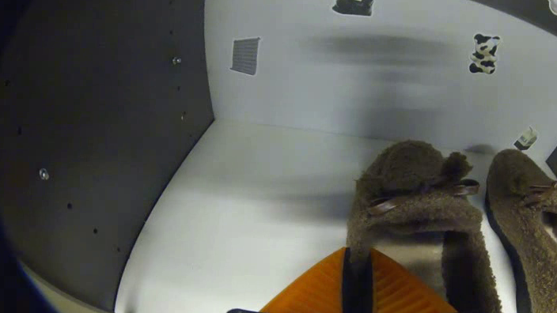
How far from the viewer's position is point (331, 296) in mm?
86

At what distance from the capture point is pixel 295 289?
3.69 inches

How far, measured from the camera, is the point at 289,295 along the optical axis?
0.293ft

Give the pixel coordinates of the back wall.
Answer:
[406, 80]

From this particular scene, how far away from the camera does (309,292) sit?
0.090m

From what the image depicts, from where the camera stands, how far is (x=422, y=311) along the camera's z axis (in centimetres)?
6.4

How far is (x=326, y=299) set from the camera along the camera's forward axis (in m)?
0.084

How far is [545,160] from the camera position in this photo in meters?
0.214
